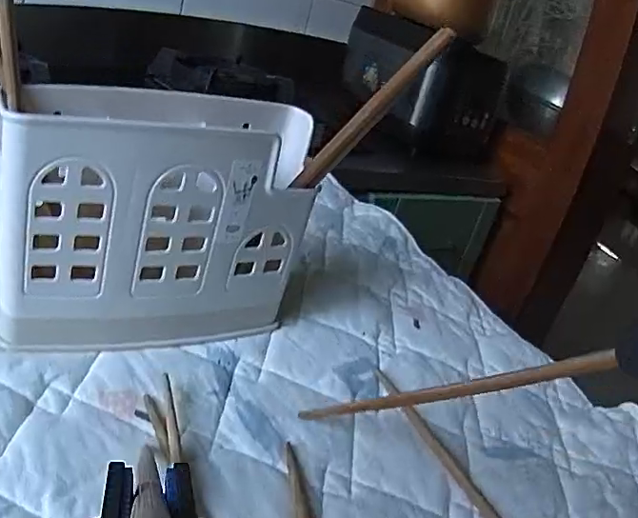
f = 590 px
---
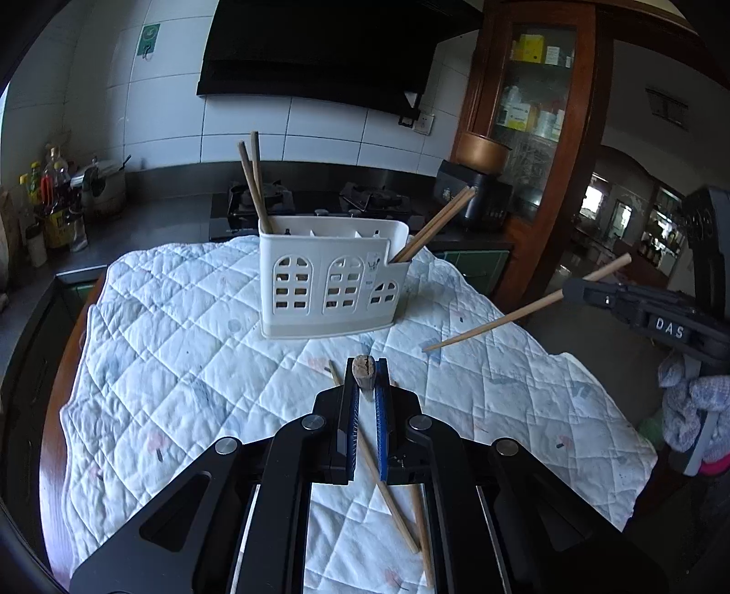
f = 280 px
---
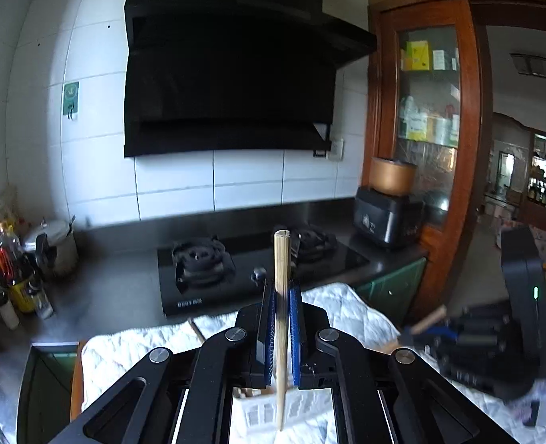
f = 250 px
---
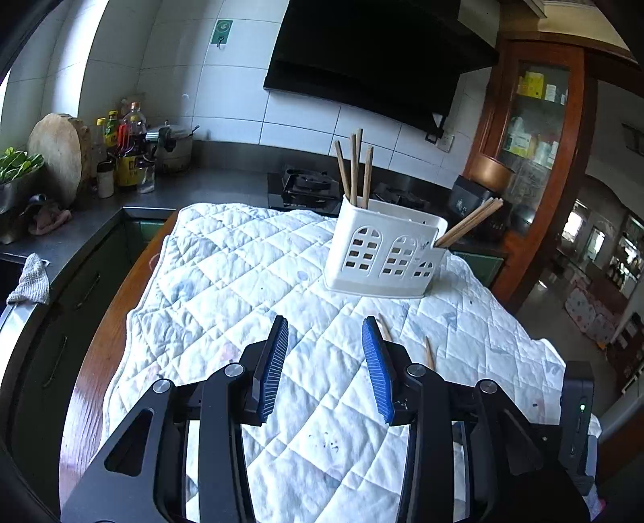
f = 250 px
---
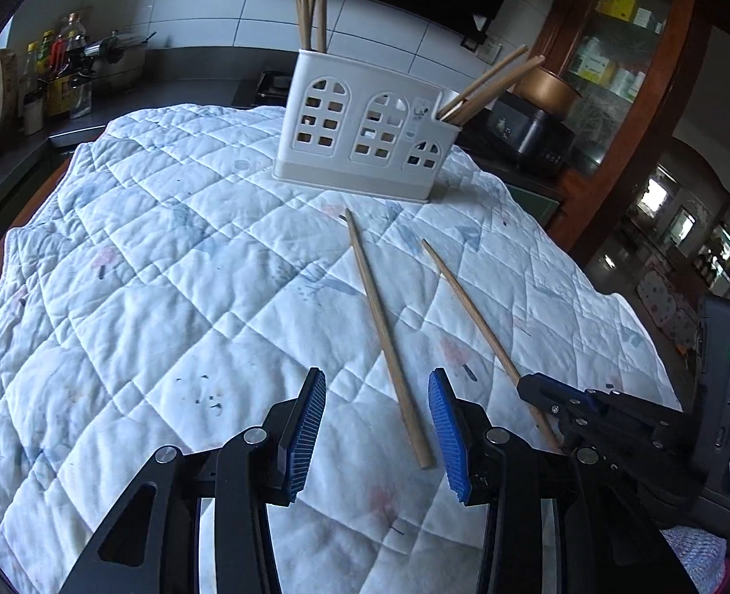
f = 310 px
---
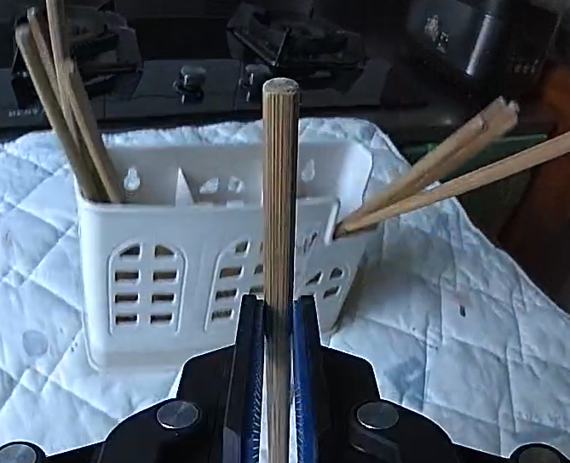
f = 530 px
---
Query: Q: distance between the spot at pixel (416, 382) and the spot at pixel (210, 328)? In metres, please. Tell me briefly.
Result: I get 0.168 m.
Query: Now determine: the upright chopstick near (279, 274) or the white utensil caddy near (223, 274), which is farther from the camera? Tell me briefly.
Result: The more distant is the white utensil caddy.
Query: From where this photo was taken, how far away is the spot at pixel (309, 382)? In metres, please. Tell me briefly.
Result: I'd estimate 0.092 m.
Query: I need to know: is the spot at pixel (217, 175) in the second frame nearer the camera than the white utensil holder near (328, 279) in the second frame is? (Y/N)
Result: N
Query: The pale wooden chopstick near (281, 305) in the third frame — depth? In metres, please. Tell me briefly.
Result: Somewhere near 0.110 m.
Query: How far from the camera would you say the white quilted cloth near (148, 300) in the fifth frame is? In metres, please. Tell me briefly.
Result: The depth is 0.166 m.
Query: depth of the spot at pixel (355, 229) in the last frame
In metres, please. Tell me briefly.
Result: I'd estimate 0.337 m.
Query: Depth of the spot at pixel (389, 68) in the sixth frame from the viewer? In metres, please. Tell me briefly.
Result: Somewhere near 1.024 m.
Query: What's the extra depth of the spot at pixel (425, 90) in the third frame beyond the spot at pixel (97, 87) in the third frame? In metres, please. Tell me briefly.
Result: The spot at pixel (425, 90) in the third frame sits 0.279 m further back.
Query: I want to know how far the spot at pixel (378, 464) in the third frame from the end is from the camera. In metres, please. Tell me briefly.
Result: 0.175 m or so.
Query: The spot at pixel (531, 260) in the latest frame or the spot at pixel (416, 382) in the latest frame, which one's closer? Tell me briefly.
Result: Pretty sure it's the spot at pixel (416, 382) in the latest frame.
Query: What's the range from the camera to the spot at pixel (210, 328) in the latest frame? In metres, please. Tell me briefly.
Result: Depth: 0.343 m.
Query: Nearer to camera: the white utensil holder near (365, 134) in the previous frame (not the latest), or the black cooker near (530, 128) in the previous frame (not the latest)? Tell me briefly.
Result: The white utensil holder is in front.
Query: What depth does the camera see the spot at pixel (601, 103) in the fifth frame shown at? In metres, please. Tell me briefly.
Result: Its depth is about 0.770 m.
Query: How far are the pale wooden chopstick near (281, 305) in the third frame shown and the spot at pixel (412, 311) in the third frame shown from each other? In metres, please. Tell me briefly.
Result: Just about 1.331 m.
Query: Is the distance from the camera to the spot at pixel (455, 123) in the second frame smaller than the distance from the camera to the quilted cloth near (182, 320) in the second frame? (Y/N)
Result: N
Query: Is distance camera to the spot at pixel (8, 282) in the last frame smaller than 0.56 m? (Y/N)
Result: Y
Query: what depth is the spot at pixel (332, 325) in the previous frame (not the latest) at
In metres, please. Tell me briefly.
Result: Looks like 0.197 m.
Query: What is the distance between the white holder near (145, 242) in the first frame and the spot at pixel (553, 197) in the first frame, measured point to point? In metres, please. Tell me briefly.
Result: Roughly 1.034 m.
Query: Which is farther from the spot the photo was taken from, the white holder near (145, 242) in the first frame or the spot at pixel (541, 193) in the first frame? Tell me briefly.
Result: The spot at pixel (541, 193) in the first frame, I'd say.
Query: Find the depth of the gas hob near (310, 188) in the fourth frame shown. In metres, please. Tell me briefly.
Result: Roughly 0.872 m.
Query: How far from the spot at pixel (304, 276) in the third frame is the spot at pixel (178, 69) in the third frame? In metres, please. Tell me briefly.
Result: roughly 0.855 m
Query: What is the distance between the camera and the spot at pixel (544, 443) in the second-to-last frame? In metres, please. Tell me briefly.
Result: The spot at pixel (544, 443) in the second-to-last frame sits about 0.174 m away.
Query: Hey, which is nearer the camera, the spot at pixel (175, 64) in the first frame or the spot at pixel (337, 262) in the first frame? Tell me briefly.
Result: The spot at pixel (337, 262) in the first frame, I think.
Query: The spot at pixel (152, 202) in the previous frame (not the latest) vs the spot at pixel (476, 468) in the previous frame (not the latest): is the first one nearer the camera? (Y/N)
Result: N
